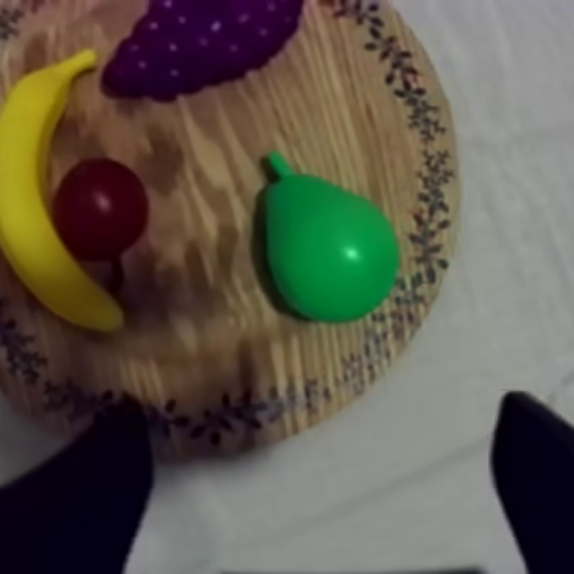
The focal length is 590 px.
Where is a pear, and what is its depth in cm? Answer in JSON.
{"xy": [328, 248], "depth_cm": 29.1}
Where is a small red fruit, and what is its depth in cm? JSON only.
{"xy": [99, 209], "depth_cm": 27.7}
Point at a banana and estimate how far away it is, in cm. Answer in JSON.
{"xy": [25, 229], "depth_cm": 27.3}
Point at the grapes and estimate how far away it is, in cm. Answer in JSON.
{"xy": [199, 37], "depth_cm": 29.7}
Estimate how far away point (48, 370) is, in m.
0.302
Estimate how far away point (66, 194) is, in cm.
27.6
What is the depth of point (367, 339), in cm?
34.9
